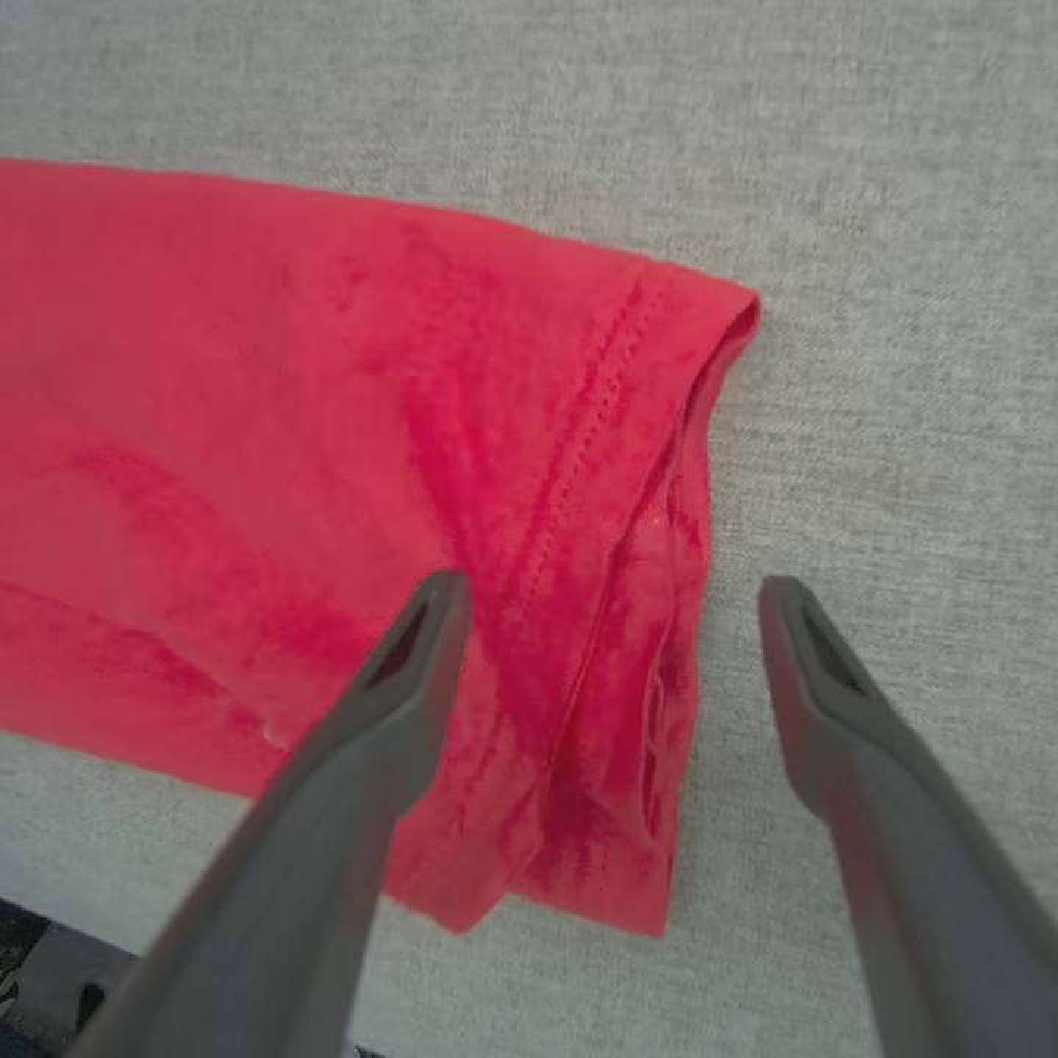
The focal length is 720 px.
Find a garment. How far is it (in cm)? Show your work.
Position in the image: (94, 420)
Opposite edges: (121, 759), (210, 176)
Size in the image = sqrt((210 - 121)^2 + (759 - 176)^2) = 590 px
Real size ≈ 13.3 cm
Depth = focal length * real size / size in the image = 720 * 13.3 / 590 = 16.2 cm
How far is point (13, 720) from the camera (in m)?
0.176
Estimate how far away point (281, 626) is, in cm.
14.9
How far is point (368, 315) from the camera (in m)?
0.130
